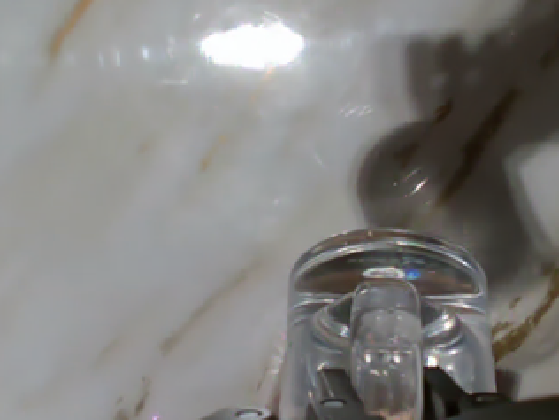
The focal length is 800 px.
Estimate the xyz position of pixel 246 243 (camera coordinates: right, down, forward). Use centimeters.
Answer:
(-1.8, 1.8, 43.1)

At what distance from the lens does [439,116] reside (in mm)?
398

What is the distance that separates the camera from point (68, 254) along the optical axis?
44.7cm

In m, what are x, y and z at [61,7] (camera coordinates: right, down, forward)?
(-0.111, -0.103, 0.404)

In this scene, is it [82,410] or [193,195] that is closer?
[193,195]

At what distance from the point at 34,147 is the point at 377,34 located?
19.2cm

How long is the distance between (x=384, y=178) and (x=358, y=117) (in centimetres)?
3.4

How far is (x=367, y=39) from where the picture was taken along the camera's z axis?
39.0 centimetres

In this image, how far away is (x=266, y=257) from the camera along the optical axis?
1.419 feet

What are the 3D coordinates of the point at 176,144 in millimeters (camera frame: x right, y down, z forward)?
(-55, -35, 419)

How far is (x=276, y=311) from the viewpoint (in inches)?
17.37

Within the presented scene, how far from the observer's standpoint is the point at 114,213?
1.428ft

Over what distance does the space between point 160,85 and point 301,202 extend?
0.095 m

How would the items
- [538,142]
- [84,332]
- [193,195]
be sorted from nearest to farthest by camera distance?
[538,142] → [193,195] → [84,332]

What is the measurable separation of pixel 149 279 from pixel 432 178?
0.164 metres

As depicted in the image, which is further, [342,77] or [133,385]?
[133,385]

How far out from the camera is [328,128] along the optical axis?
0.406 m

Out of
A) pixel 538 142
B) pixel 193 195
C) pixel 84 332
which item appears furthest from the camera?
pixel 84 332

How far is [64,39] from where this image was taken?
16.09 inches

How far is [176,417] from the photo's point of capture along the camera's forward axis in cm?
47.2

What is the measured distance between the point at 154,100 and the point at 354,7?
0.112 m

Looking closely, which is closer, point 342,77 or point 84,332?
point 342,77

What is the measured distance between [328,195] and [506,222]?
0.298 feet
